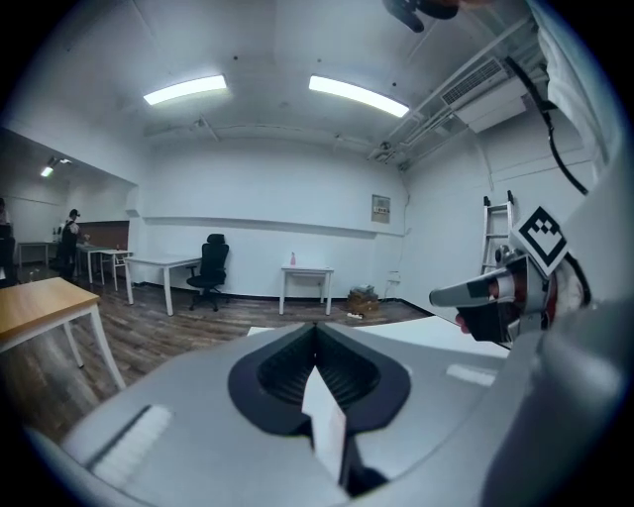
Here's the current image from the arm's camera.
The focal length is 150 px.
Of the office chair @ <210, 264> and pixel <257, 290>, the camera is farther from pixel <257, 290>.
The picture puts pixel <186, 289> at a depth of 2.05 metres.
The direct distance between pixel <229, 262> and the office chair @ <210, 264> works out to 0.29 metres.
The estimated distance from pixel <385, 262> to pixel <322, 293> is 1.28 metres.
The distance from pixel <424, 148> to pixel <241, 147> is 3.08 metres.
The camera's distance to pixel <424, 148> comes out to 1.89 metres.
